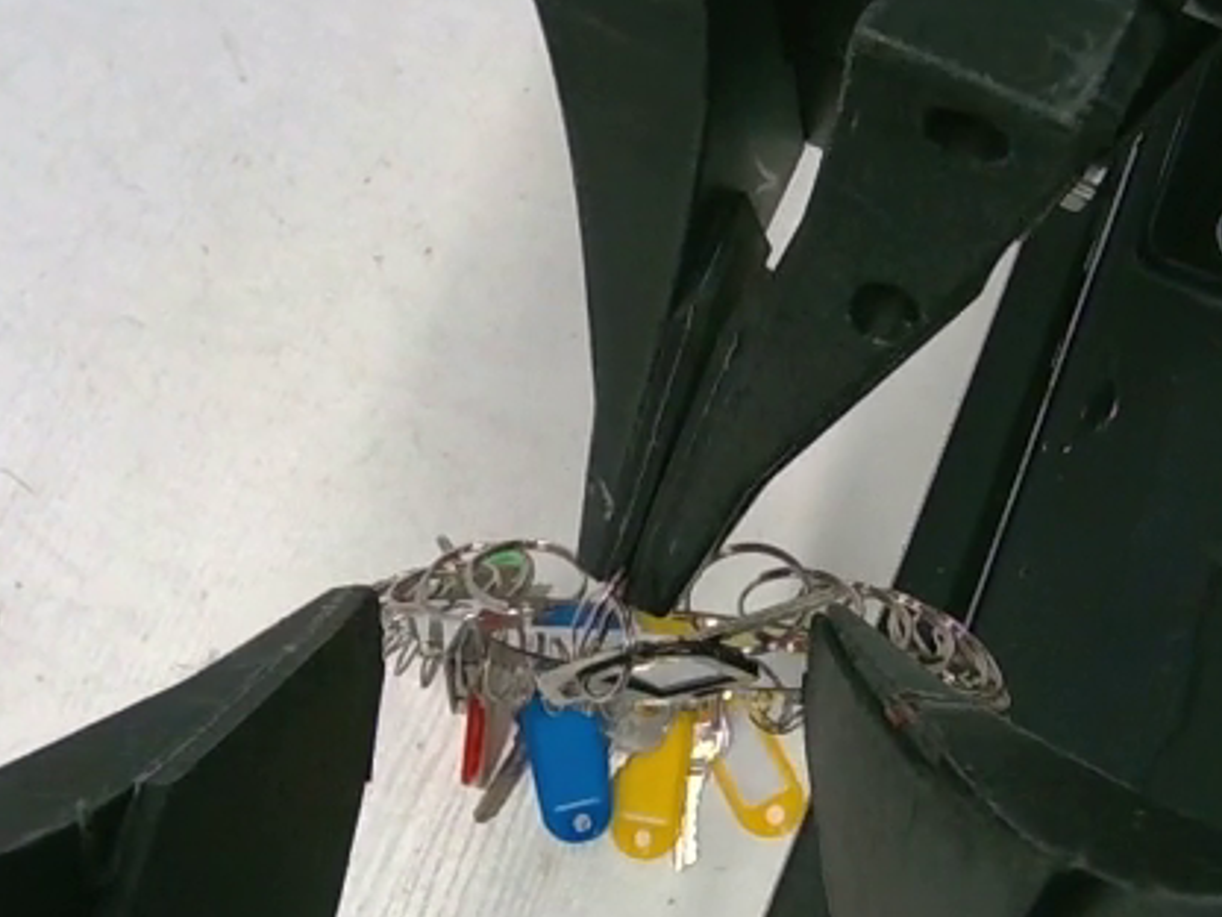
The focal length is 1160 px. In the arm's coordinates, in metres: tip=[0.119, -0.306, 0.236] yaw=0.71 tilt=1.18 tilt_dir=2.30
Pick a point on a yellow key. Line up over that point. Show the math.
Yellow key: at (759, 783)
Going straight down, the gripper lands at: (614, 672)
Offset right in the image ~ 0.031 m
Offset up in the image ~ -0.010 m
Image right, in the arm's axes = (cos(yaw), sin(yaw)) = (cos(0.71), sin(0.71)) = (0.758, 0.652)
Image up, in the arm's axes = (-sin(yaw), cos(yaw)) = (-0.652, 0.758)
Move = offset right * image right + offset up * image up = 0.031 * (0.758, 0.652) + (-0.010) * (-0.652, 0.758) = (0.030, 0.013) m
New position = tip + move = (0.119, -0.306) + (0.030, 0.013) = (0.149, -0.293) m
Distance to move = sqrt(0.030**2 + 0.013**2) = 0.033 m
Lined up before the move (within 0.02 m)? 0.033 >= 0.02, so no
